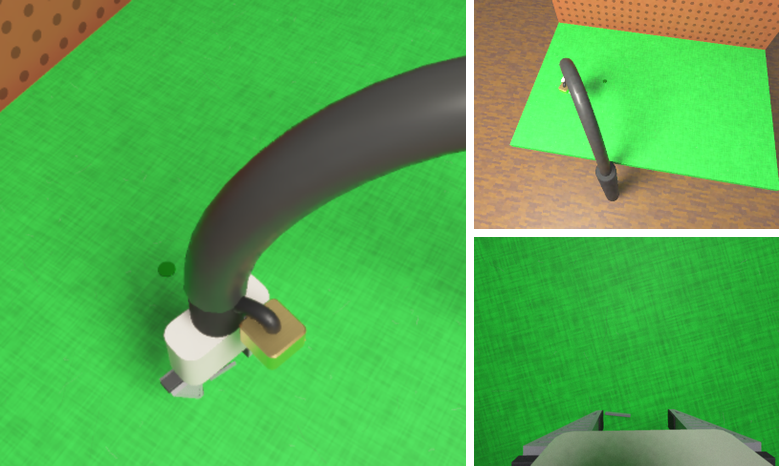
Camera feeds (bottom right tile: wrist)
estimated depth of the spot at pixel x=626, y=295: 21.2 centimeters
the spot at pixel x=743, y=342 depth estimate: 21.3 centimeters
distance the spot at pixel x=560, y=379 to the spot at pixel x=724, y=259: 27.1 centimeters
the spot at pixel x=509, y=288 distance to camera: 21.1 centimeters
